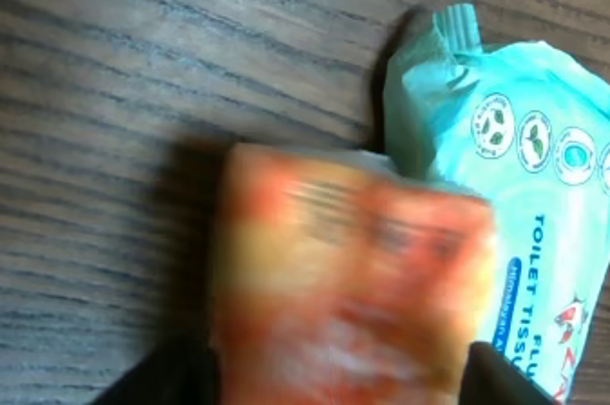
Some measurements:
- TCP correction for the teal pouch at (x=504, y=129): 1.5 in right; 0.8 in up.
